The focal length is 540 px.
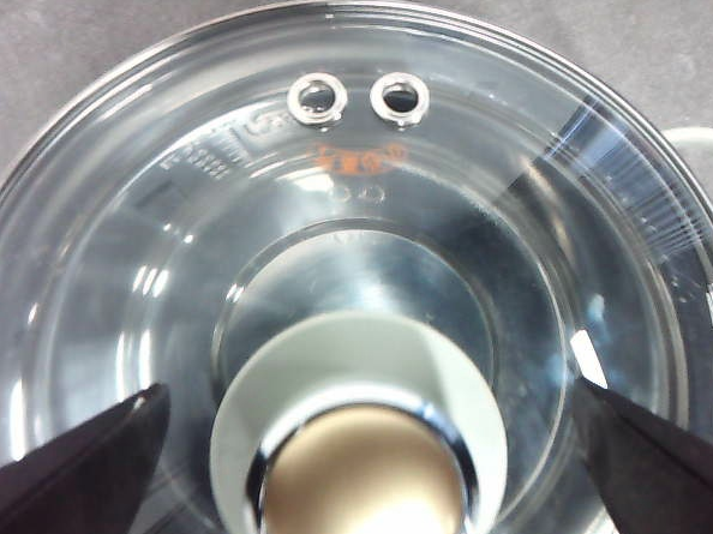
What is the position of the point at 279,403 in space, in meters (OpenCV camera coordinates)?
(-0.016, 0.028, 0.114)

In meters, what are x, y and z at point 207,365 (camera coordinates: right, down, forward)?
(-0.068, 0.045, 0.253)

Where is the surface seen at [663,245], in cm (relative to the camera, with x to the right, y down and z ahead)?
(9.5, -0.7, 16.6)

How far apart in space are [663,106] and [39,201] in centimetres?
30.3

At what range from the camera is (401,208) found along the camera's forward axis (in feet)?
0.817

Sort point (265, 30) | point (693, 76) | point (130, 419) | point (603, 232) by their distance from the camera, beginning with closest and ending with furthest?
point (130, 419), point (265, 30), point (603, 232), point (693, 76)

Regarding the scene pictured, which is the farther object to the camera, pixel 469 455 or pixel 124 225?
pixel 124 225

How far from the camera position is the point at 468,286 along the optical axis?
25.9 cm

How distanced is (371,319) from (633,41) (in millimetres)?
267

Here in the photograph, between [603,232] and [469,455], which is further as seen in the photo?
[603,232]

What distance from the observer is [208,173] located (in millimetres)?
193

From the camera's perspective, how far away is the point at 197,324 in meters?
0.247

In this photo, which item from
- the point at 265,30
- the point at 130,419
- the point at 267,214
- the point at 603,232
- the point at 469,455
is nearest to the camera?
the point at 130,419

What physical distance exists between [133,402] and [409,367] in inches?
2.15

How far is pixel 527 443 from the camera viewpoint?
0.828 ft

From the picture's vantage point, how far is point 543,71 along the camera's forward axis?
0.154 metres

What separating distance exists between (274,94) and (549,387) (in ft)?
0.582

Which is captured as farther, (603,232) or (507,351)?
(507,351)

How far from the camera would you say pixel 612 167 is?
16.3cm

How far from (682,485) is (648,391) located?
0.393 feet

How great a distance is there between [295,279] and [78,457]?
0.595ft

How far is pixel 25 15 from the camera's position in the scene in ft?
0.982

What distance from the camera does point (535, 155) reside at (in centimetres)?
17.4
